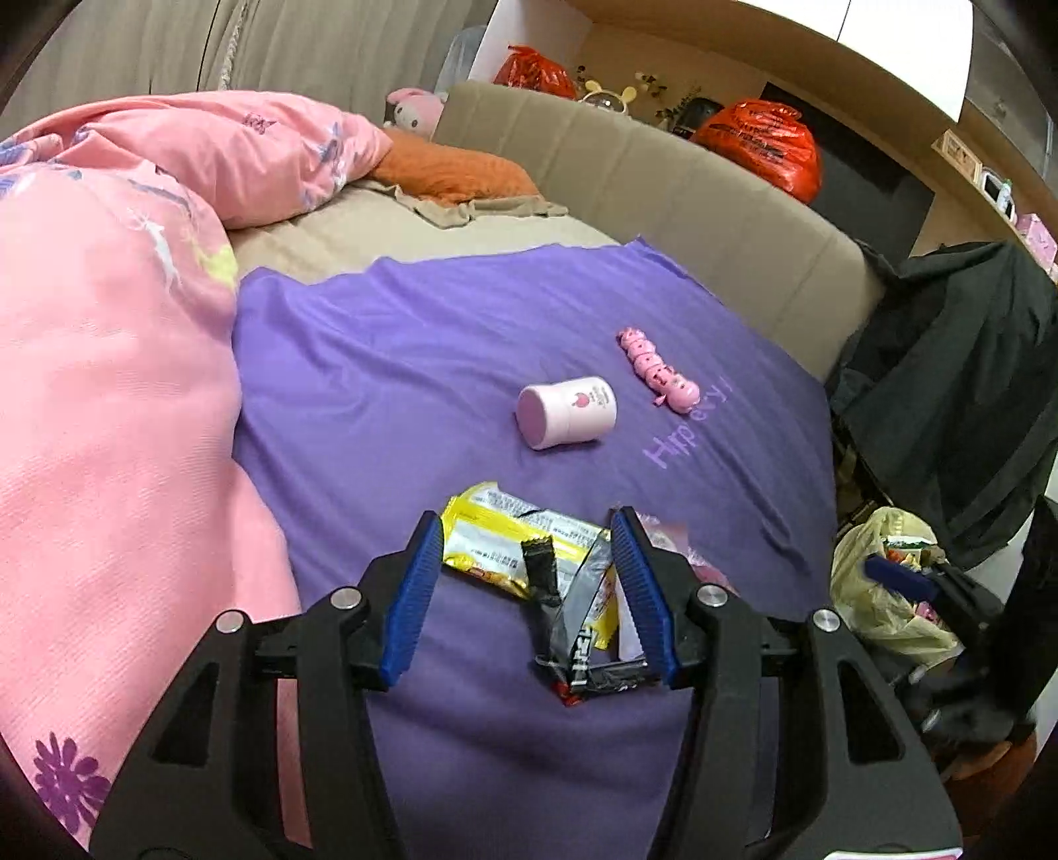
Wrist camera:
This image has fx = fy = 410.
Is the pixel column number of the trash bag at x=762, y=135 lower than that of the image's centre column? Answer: no
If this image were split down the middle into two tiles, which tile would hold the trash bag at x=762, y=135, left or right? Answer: right
